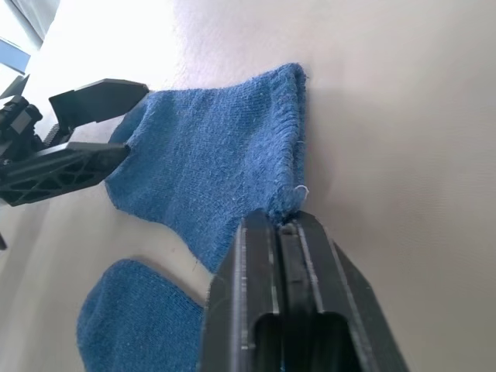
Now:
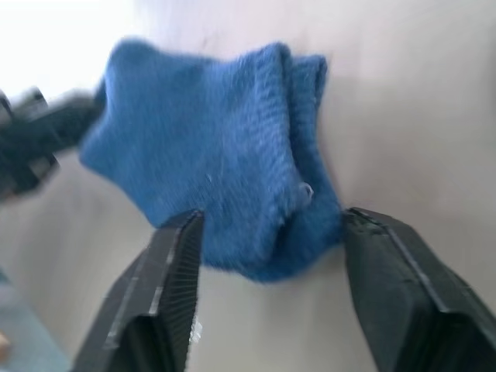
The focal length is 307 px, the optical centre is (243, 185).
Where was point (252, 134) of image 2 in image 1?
moved
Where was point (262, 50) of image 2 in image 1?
moved
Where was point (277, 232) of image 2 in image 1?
moved
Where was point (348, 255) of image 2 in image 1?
on the gripper
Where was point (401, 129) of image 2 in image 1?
out of view
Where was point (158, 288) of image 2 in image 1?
on the gripper
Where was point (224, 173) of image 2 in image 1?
moved
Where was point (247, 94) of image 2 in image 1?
moved
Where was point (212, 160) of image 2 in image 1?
moved
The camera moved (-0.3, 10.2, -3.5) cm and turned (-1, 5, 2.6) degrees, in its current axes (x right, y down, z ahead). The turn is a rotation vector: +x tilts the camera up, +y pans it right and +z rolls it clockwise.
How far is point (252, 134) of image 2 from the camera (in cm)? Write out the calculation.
Match in image 1: it moved, so can't triangulate
Depth ≈ 10.8 cm
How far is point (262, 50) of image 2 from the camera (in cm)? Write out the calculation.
Match in image 1: it moved, so can't triangulate
Depth ≈ 11.4 cm
